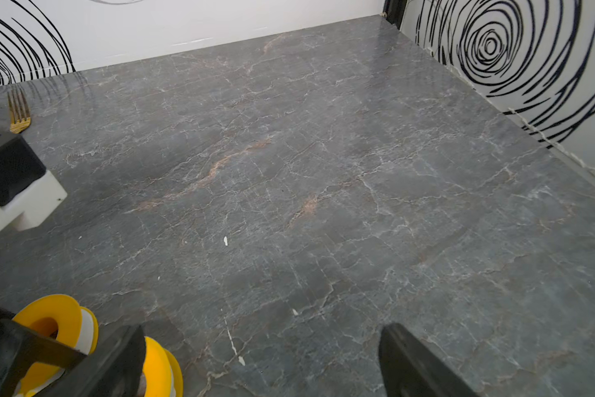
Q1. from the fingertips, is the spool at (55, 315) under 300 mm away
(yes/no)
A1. Yes.

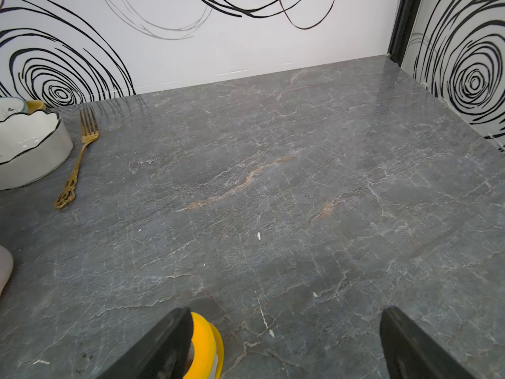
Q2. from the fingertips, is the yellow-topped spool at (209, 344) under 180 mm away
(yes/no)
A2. Yes.

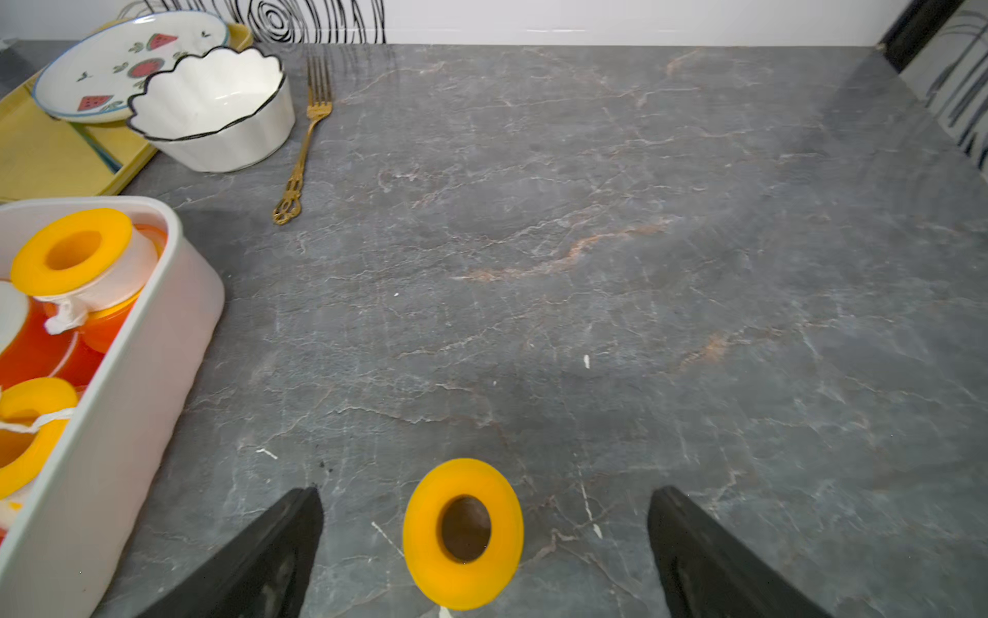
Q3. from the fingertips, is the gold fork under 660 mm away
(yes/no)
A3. Yes.

